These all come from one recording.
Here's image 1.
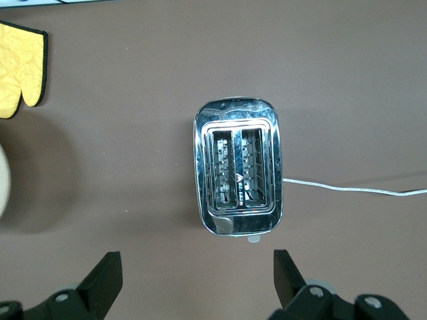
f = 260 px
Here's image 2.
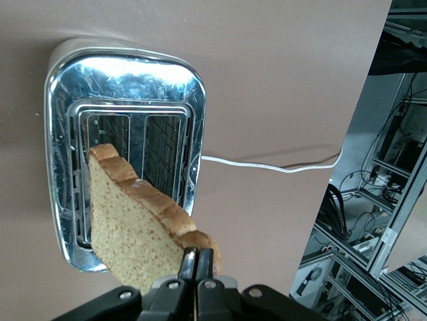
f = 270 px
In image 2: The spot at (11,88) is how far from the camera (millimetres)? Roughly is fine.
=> 352 millimetres
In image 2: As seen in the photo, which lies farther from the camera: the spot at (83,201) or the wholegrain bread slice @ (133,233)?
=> The spot at (83,201)
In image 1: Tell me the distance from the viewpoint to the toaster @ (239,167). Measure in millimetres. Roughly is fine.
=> 458 millimetres
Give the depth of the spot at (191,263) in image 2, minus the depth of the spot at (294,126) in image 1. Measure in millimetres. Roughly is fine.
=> -492 millimetres
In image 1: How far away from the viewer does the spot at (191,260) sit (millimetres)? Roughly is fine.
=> 654 millimetres
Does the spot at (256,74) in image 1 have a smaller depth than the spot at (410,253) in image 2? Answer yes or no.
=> Yes
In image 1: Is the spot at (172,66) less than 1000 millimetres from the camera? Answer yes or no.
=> Yes
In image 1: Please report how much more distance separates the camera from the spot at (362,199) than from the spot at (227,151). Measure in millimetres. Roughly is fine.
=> 158 millimetres
